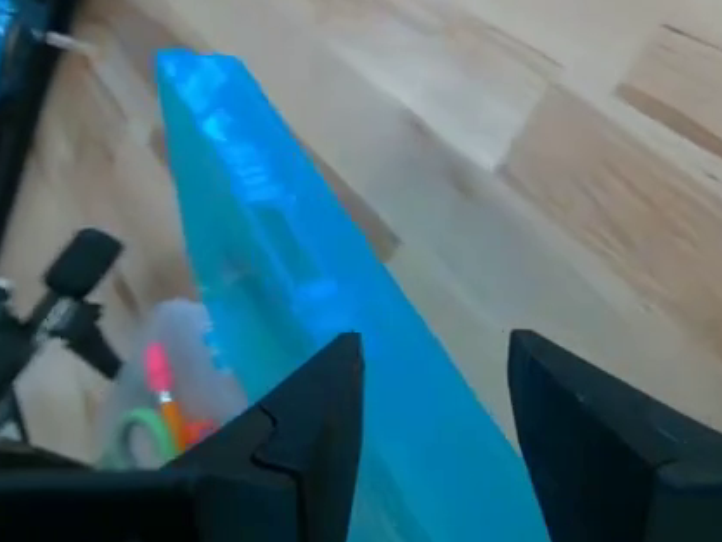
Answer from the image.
Measured from the camera, the spot at (535, 369) is 9 centimetres away.
The z-distance from the camera to the spot at (118, 0) is 44 centimetres.
The camera is separated from the spot at (82, 269) by 31 centimetres.
Along the camera's viewing axis, the spot at (201, 16) is 36 centimetres out.
Between the spot at (25, 312) and the spot at (677, 407), the one that comes first in depth is the spot at (677, 407).
The spot at (549, 333) sits 19 centimetres from the camera.
The real-world distance between the spot at (201, 16) and the spot at (677, 407) is approximately 34 centimetres.
